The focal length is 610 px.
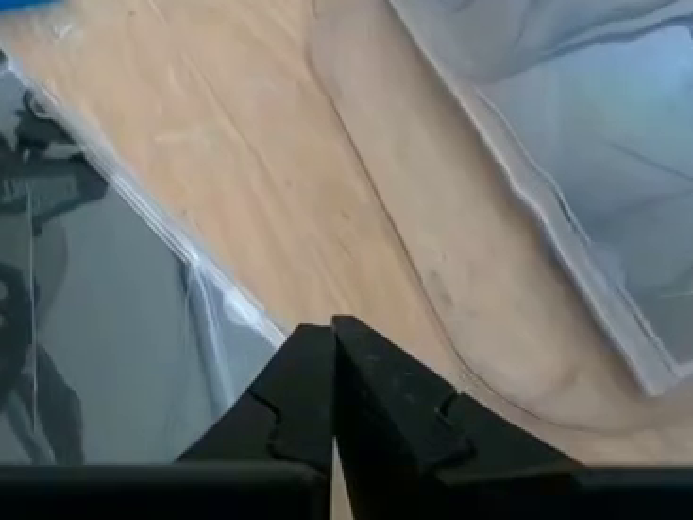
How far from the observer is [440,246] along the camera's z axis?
0.484 feet

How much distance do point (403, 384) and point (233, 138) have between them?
0.339ft

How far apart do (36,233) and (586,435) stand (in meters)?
0.131

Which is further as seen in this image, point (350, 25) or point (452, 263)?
point (350, 25)

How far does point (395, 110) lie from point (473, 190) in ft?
0.105

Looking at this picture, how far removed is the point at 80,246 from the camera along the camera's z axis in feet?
0.467

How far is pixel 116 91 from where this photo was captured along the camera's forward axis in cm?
17.0

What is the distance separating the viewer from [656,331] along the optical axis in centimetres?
13.8

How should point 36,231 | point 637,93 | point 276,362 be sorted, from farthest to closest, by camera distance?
point 637,93, point 36,231, point 276,362

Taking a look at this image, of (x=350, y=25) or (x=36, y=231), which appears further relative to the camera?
(x=350, y=25)

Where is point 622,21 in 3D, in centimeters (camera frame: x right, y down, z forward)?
(8.1, -7.1, 18.9)

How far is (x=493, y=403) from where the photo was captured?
130 millimetres

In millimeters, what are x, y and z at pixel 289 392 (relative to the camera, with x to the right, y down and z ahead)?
(-7, 16, 75)

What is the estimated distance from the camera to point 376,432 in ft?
0.256

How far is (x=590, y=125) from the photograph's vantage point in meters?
0.168

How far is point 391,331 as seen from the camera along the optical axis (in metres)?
0.137

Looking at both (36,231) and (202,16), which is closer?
(36,231)

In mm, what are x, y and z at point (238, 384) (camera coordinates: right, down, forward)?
(-22, 26, 126)

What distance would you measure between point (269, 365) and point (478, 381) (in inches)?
2.46

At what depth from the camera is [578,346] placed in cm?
13.8

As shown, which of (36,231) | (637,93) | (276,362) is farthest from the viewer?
(637,93)

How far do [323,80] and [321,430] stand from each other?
0.129 metres

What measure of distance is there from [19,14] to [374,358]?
17.5 centimetres
